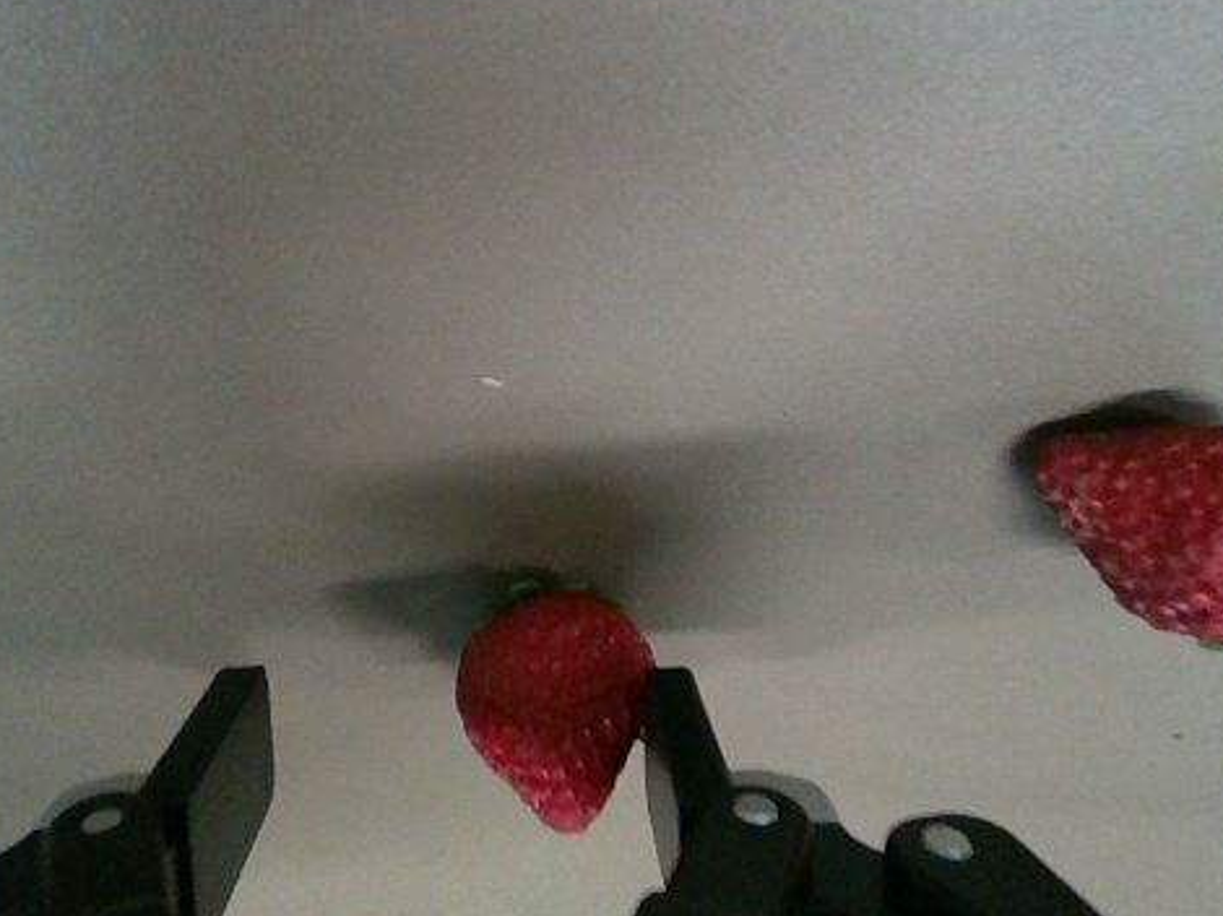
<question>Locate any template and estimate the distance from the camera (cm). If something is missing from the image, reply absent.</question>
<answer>absent</answer>
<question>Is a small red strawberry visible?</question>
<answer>yes</answer>
